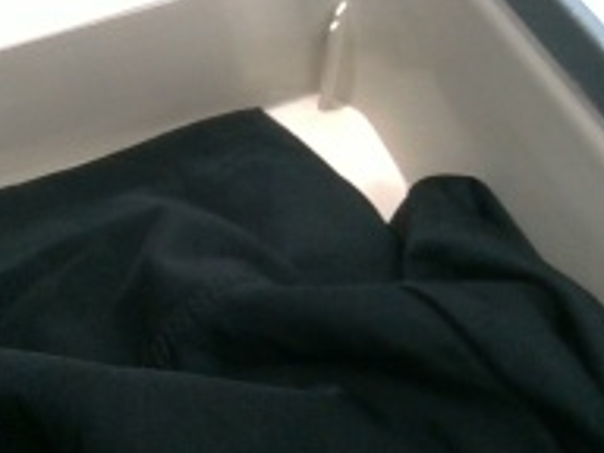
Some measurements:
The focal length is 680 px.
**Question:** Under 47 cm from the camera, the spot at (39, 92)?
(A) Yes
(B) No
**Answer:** A

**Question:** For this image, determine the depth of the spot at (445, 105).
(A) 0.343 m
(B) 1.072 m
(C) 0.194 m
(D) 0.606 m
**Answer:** C

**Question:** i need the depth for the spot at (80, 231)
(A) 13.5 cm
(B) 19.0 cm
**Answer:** B

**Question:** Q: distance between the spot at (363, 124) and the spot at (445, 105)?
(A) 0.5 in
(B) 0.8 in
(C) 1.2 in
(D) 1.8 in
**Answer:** D

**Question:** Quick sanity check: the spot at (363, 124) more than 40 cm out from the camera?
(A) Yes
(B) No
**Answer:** B

